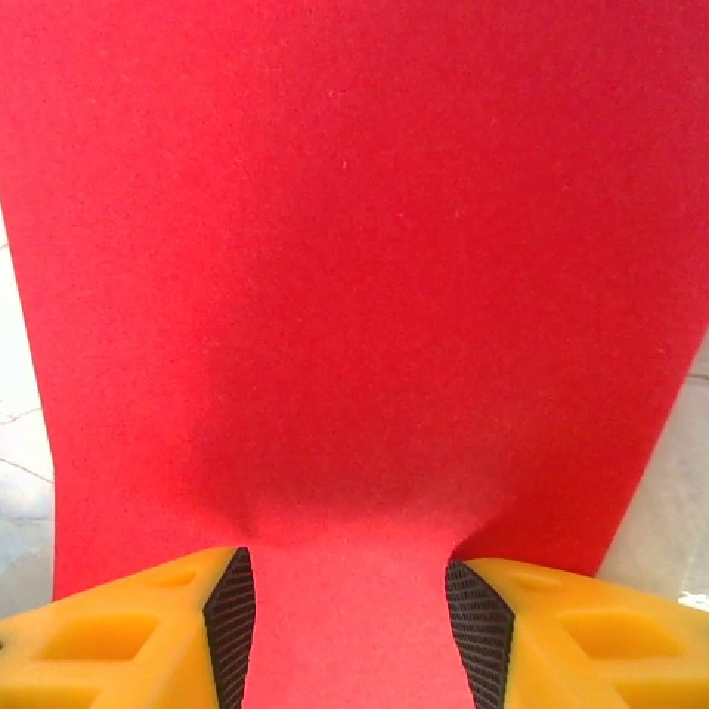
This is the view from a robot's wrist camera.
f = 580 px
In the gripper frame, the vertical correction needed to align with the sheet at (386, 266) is 2.0 inches up.
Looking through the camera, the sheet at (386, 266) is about 2.8 inches away.
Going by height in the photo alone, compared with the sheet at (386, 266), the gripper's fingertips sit lower.
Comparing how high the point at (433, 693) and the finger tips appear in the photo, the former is lower.
